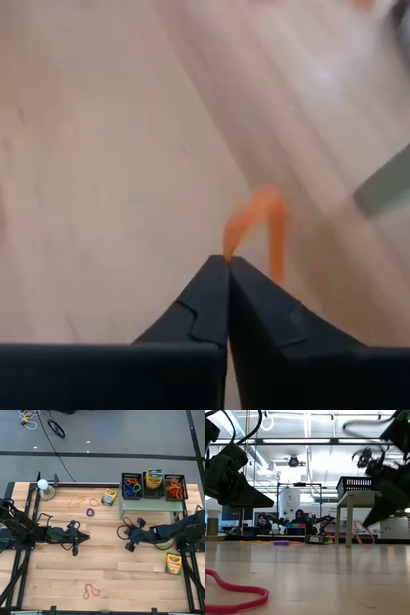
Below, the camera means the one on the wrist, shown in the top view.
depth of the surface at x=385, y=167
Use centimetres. 16.4cm
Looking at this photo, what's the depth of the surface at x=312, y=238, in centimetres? 17.4cm
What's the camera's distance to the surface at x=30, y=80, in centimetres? 19.0cm
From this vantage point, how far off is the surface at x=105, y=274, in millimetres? 151mm
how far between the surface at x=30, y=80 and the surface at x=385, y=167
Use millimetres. 180mm
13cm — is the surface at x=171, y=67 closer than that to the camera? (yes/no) No
